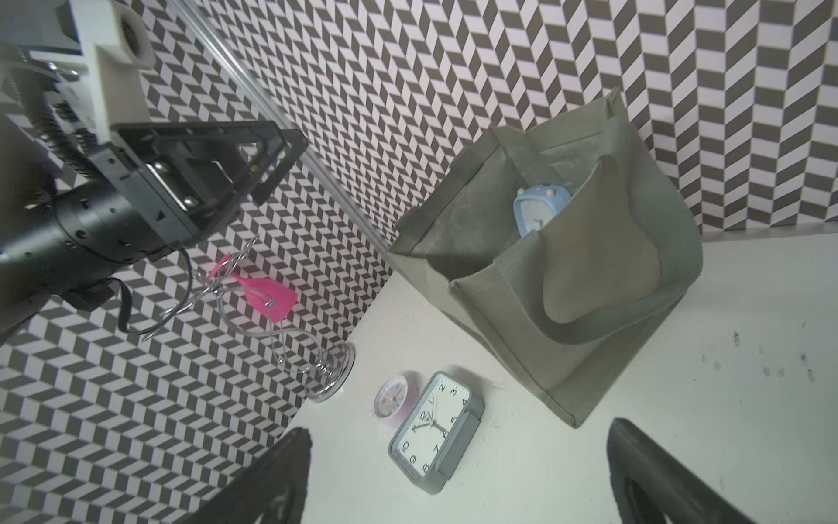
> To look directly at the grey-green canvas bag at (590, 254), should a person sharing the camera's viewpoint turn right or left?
right
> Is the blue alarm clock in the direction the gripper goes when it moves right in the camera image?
yes
